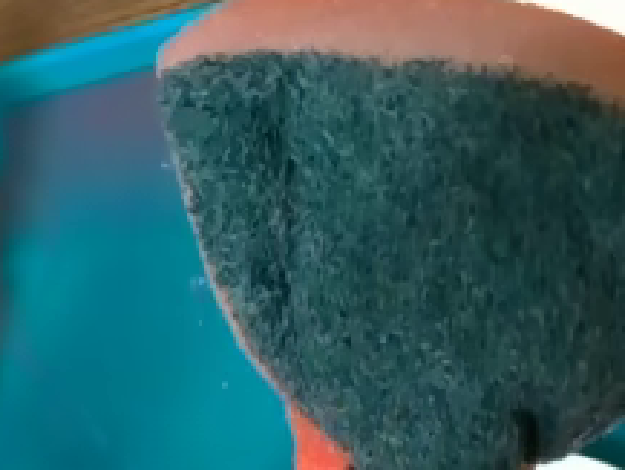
I need the actual distance from point (159, 168) to the teal tray at (56, 350), not the on-screen one. (Unit: centimetres)
Approximately 9.6 cm.
Give me the depth of point (352, 364). (Unit: centimetres)
Approximately 8.2 cm.
Estimate, in the real 3D scene, the distance from the sponge at (459, 260) to point (318, 131). (Unit: centimetres)
Approximately 1.6 cm.
Which would the camera see as farther away: the teal tray at (56, 350) or the sponge at (459, 260)?
The teal tray.
